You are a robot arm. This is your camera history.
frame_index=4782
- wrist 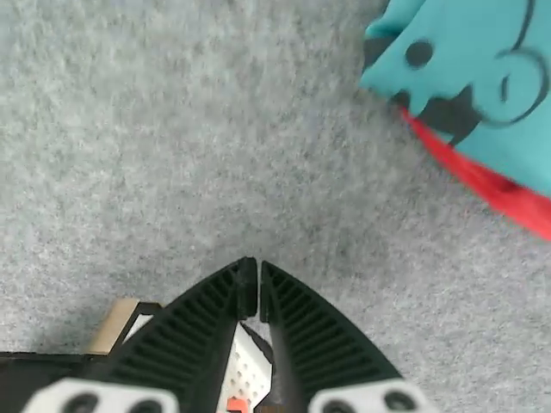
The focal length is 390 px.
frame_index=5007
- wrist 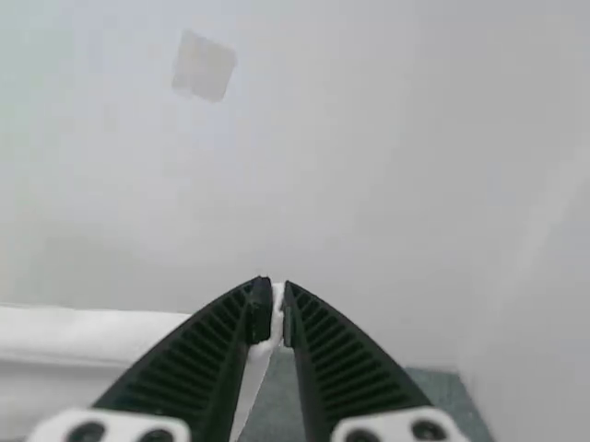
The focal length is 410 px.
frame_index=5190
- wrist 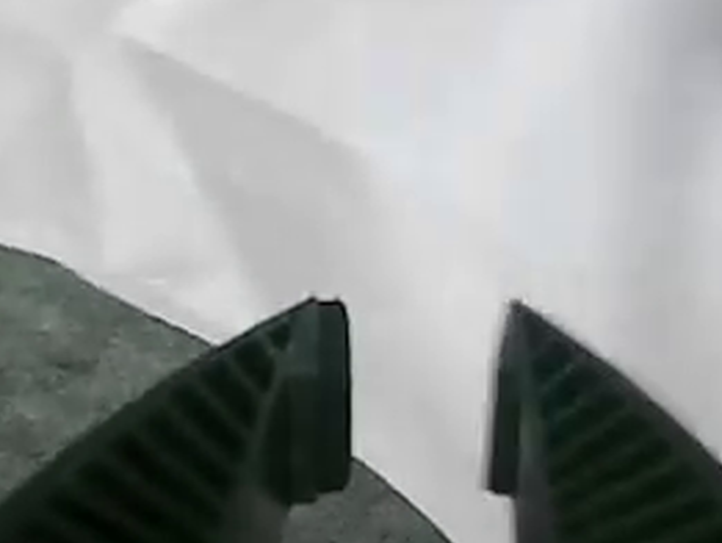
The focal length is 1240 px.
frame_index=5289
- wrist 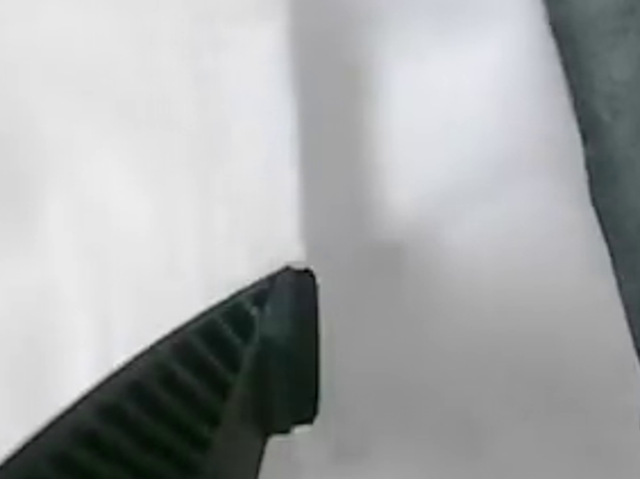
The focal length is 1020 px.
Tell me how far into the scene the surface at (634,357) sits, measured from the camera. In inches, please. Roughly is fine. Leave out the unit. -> 7
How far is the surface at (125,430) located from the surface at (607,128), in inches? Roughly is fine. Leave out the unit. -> 4
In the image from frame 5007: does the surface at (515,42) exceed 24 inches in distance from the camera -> no
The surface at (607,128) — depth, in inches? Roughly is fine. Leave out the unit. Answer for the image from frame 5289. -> 6
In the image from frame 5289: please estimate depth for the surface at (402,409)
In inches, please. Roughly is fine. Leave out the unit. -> 7
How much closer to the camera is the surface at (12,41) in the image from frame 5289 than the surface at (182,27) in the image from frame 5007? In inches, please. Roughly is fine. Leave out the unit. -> 11
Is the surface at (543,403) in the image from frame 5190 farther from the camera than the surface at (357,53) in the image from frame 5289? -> no
